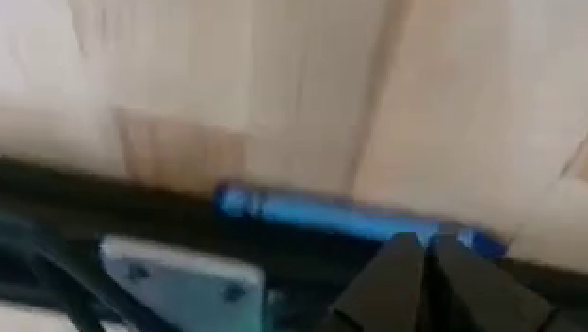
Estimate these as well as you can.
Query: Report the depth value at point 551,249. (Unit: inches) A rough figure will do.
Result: around 7 inches
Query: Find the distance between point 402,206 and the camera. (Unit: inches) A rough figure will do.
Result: around 7 inches
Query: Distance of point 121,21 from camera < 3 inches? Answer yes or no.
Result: no
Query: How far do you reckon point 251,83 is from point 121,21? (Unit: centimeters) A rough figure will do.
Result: around 3 centimeters
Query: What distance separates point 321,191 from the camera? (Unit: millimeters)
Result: around 189 millimeters
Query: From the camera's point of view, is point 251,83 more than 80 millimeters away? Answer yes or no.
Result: yes
